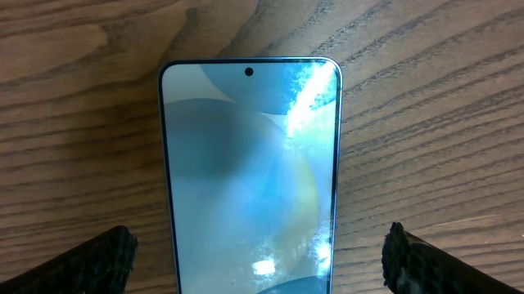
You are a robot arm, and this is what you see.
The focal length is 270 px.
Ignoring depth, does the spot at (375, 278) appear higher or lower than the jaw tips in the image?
Lower.
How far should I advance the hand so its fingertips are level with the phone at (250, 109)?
1.3 inches.
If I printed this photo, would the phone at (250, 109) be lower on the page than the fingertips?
No.
